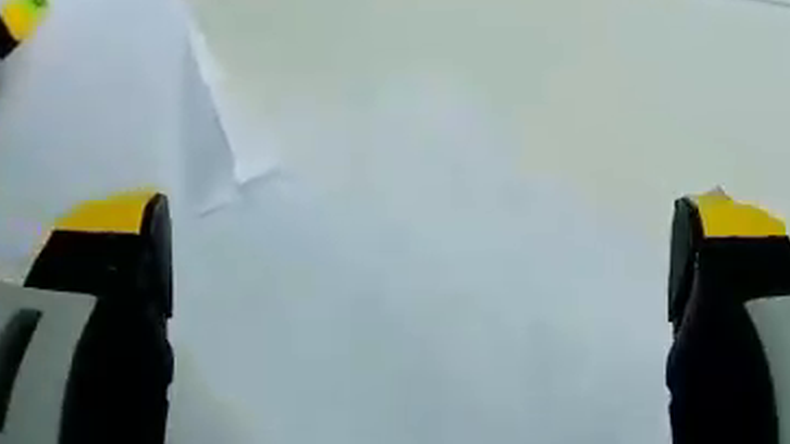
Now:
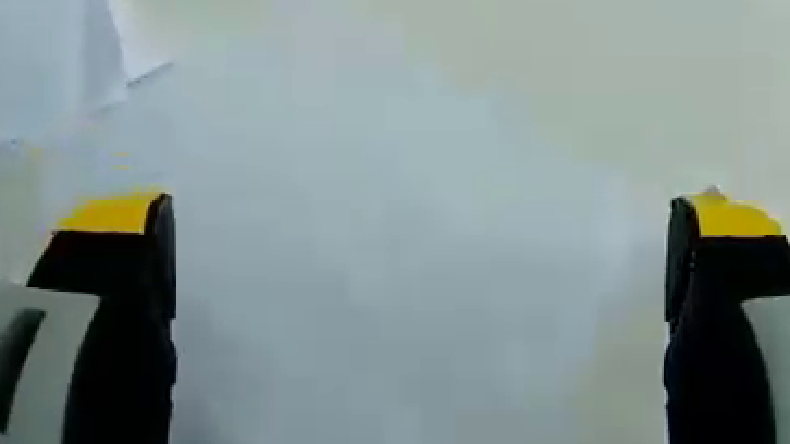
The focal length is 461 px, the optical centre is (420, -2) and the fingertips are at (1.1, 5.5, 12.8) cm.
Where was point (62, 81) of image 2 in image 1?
[158, 164]
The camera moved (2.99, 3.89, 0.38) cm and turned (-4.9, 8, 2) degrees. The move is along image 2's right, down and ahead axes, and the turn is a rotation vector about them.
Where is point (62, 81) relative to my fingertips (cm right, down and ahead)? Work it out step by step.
Match in image 1: (158, 164)
Lens distortion: too large to triangulate
Estimated depth ≈ 21.5 cm
Right of the camera ≈ -22.0 cm
Down from the camera ≈ 5.1 cm
From the fingertips = (right, down, depth) − fingertips = (-22.0, 5.1, 21.5) − (1.1, 5.5, 12.8) = (-23.1, -0.4, 8.7) cm
Between the fingers? no
